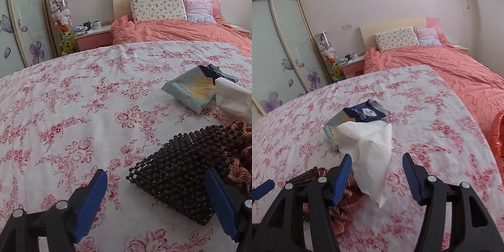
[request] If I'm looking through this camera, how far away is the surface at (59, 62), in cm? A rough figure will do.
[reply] approx. 39 cm
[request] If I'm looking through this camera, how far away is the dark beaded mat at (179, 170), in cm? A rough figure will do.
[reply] approx. 12 cm
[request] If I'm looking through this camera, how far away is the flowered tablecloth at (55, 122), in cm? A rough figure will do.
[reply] approx. 22 cm
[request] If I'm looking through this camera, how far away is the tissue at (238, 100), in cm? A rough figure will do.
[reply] approx. 16 cm
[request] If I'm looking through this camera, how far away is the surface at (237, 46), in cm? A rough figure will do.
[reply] approx. 109 cm
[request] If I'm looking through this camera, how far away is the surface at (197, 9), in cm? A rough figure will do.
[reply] approx. 162 cm
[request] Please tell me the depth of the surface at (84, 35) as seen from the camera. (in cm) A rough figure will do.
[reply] approx. 167 cm
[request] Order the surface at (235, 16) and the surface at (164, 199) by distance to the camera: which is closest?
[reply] the surface at (164, 199)
